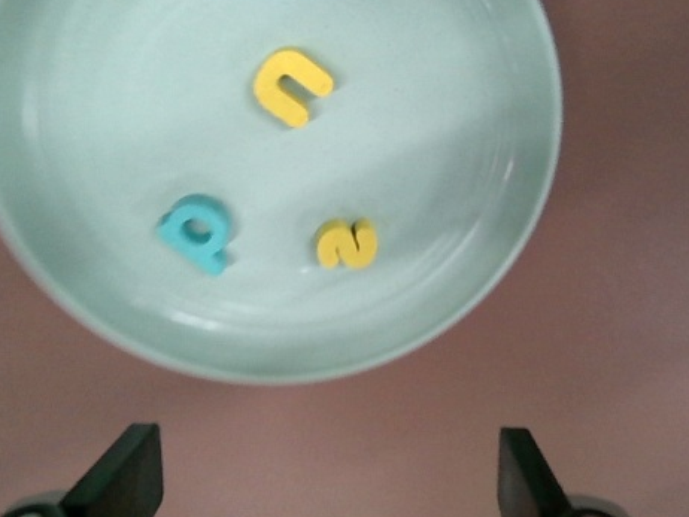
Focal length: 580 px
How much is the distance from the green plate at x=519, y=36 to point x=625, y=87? It's about 6.6 cm.
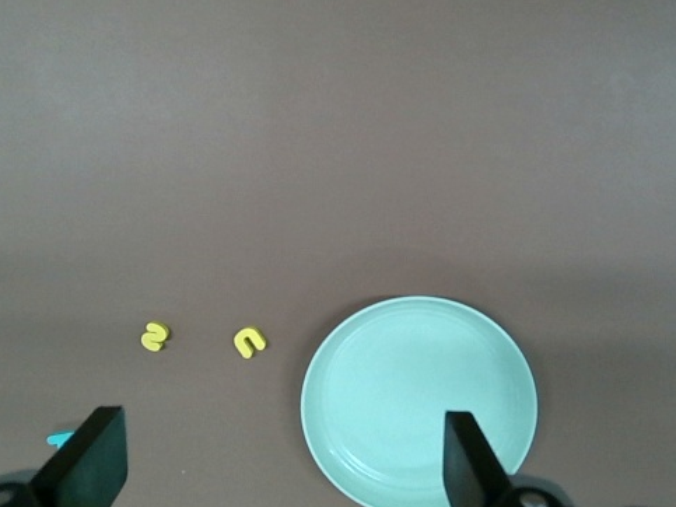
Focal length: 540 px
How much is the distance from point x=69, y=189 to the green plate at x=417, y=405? It's about 36.2 cm.
